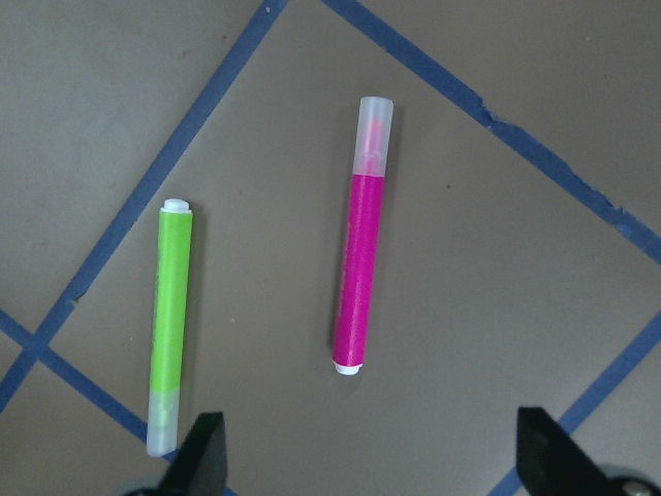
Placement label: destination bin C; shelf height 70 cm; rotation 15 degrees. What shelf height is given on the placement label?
70 cm
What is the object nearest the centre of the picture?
It is a magenta marker pen with a translucent cap.
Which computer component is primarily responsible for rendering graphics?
The graphics processing unit (GPU)
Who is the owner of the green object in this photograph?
The photograph does not indicate who owns it.
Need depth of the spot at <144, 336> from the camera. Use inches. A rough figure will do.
10 inches
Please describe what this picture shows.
The picture shows a green marker pen and a magenta marker pen lying on a greyish surface marked with crossing lines of blue tape, with dark gripper fingers visible at the lower edge.
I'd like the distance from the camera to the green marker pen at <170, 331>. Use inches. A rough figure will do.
9 inches
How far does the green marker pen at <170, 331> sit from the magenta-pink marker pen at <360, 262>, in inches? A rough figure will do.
4 inches
